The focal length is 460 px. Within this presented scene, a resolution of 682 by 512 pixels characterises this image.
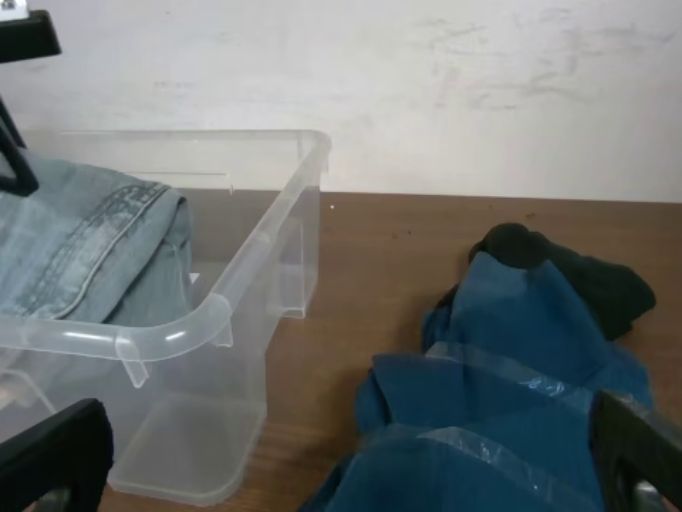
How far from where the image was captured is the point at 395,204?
23.33 inches

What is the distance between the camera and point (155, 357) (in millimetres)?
174

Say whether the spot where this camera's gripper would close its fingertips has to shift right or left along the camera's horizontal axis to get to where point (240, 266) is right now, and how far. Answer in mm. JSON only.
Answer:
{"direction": "left", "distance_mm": 44}

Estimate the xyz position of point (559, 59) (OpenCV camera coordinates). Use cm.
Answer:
(23.8, -21.5, 50.5)

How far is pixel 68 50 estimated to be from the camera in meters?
0.596

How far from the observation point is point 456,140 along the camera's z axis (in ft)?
1.871

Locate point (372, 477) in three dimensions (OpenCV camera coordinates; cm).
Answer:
(1.2, 8.6, 18.0)

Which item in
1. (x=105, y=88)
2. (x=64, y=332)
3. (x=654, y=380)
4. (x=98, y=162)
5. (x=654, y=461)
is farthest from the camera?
(x=105, y=88)

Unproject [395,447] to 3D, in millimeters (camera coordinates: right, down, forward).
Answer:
(23, 81, 197)

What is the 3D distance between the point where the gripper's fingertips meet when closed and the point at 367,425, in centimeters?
14.7

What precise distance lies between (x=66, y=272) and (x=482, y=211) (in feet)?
1.481

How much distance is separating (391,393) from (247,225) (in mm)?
253

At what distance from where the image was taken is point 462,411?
224 millimetres

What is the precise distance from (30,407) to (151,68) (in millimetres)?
495

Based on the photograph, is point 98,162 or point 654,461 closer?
point 654,461

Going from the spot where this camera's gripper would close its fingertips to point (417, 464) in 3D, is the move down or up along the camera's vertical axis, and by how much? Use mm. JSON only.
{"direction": "down", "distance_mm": 51}

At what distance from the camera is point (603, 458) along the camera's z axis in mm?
84

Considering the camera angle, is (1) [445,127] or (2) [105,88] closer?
(1) [445,127]

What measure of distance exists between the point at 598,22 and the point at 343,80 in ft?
0.914

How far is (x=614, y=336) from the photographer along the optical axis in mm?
353

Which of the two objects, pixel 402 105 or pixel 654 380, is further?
pixel 402 105

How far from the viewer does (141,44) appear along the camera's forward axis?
577 millimetres

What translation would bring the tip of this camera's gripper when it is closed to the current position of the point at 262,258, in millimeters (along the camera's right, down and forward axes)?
(-37, -33, 133)

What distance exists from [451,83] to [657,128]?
0.775 ft

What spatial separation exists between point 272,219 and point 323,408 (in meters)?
0.138

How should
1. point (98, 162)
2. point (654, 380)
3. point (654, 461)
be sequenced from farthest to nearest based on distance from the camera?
point (98, 162) > point (654, 380) > point (654, 461)

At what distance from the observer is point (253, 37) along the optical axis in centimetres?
55.1
